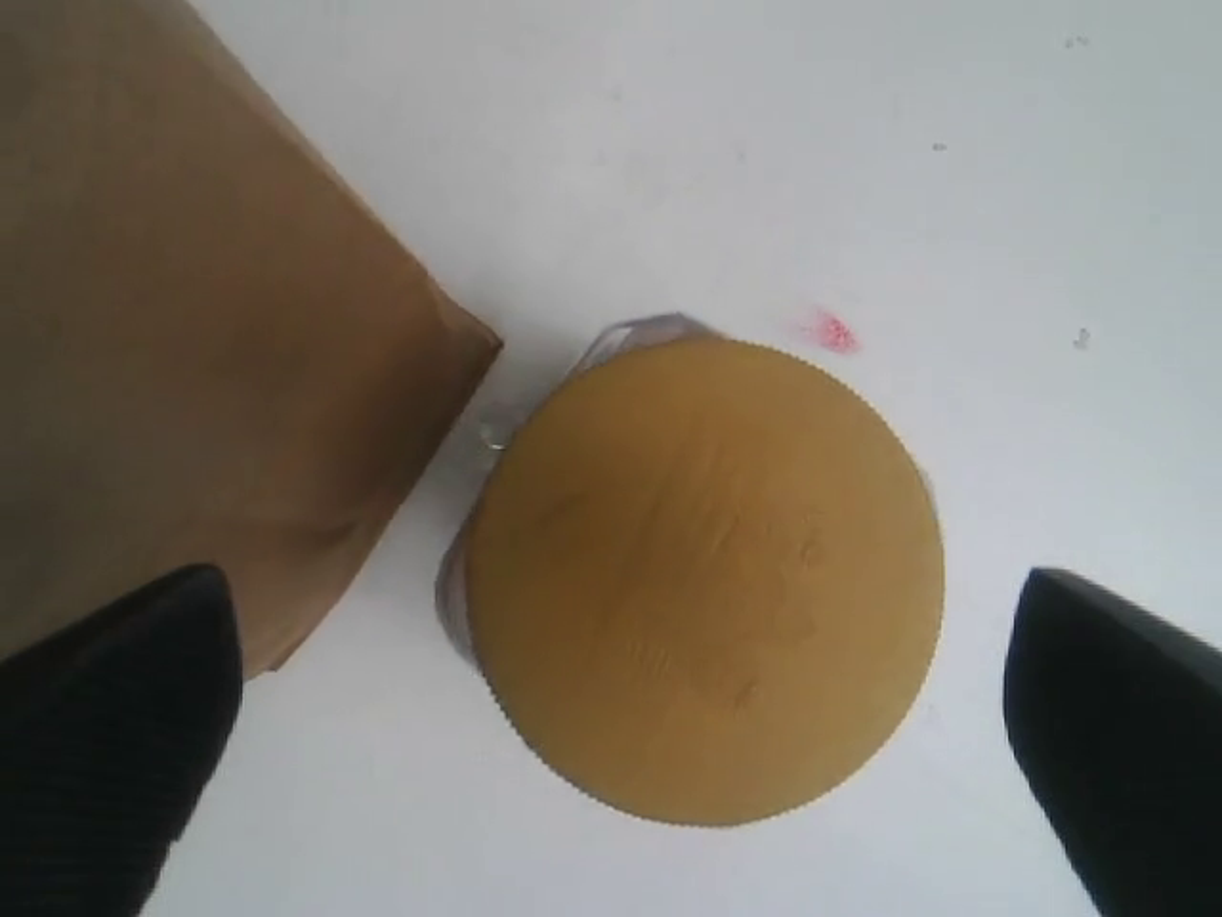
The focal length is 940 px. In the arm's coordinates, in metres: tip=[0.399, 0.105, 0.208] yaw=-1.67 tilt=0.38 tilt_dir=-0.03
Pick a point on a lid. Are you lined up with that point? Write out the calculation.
Lid: pixel (707, 575)
Going straight down, the gripper lands at: (618, 603)
Offset right in the image ≈ 0.018 m
Offset up in the image ≈ 0.006 m
Image right, in the arm's axes = (cos(yaw), sin(yaw)) = (cos(-1.67), sin(-1.67)) = (-0.099, -0.995)
Image up, in the arm's axes = (-sin(yaw), cos(yaw)) = (0.995, -0.099)
Move = offset right · image right + offset up · image up = 0.018 · (-0.099, -0.995) + 0.006 · (0.995, -0.099) = (0.004, -0.019) m
Target = tip + move = (0.399, 0.105) + (0.004, -0.019) = (0.403, 0.086) m
Length of the move = √(0.004² + (-0.019)²) = 0.019 m
Lined up (within 0.02 m)? 0.019 < 0.02, so yes
